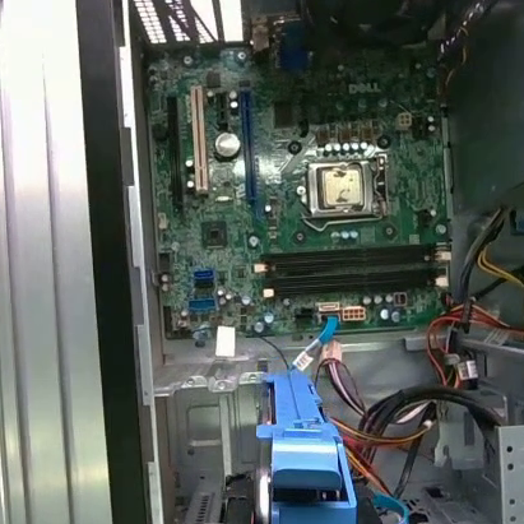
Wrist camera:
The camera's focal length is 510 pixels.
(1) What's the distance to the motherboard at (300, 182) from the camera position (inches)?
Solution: Approximately 16.6 in.
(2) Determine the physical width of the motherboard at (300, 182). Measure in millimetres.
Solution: Just about 243 mm.
